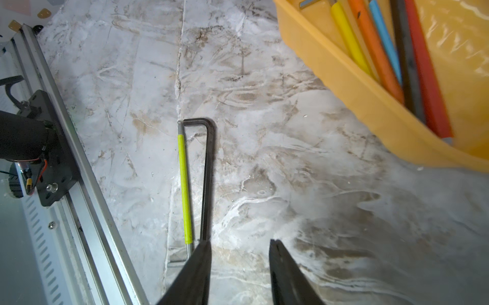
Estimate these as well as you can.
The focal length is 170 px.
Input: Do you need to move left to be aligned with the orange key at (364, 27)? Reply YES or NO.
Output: NO
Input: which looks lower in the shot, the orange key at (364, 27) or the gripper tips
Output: The gripper tips
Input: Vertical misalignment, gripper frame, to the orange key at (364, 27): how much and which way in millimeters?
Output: Up: 116 millimeters
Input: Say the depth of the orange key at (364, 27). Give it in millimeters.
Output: 179 millimeters
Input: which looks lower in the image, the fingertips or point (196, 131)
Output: The fingertips
